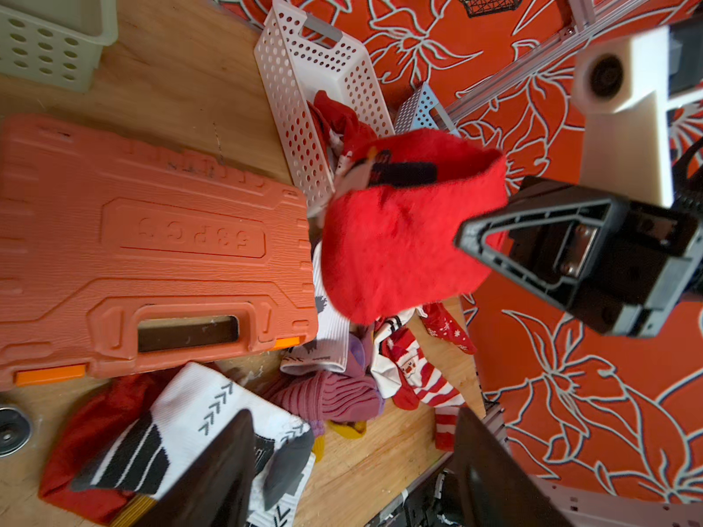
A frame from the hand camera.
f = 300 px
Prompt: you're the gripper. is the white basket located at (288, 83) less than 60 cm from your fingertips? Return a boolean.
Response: True

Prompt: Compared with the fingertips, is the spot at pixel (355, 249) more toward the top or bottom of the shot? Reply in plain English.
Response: The spot at pixel (355, 249) is closer to the top edge than the fingertips.

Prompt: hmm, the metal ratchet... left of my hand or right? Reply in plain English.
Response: That's left.

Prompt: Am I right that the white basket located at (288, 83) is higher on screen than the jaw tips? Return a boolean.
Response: True.

